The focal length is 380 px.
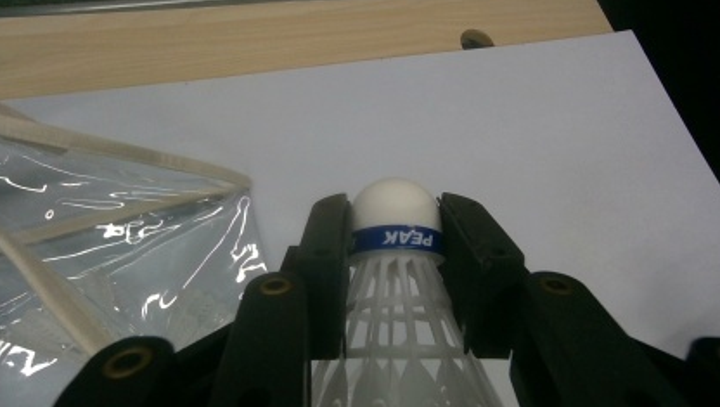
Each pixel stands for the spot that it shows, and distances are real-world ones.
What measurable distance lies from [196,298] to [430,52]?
0.37 metres

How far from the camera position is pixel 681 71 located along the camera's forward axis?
1.779 ft

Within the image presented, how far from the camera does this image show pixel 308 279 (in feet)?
0.25

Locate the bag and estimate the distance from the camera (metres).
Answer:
[122, 246], 0.287 metres

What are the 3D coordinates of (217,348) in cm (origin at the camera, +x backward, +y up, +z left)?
(-6.8, -2.7, 2.6)

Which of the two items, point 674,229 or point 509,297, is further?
point 674,229

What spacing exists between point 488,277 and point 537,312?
0.01m

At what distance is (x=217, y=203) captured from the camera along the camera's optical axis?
0.31 meters

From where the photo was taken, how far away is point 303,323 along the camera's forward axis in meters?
0.06

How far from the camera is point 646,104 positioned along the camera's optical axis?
498mm

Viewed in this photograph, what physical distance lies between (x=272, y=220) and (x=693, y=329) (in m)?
0.46

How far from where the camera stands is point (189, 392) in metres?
0.06

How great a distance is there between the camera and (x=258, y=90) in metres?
0.36

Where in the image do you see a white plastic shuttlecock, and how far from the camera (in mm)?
(395,255), 88 mm

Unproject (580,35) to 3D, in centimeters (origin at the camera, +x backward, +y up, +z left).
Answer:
(-53.6, 24.1, -31.7)

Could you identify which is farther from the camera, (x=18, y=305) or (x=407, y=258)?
(x=18, y=305)

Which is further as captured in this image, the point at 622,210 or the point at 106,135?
the point at 622,210

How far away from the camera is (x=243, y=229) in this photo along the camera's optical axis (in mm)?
316

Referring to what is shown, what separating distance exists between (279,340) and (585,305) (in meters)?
0.05
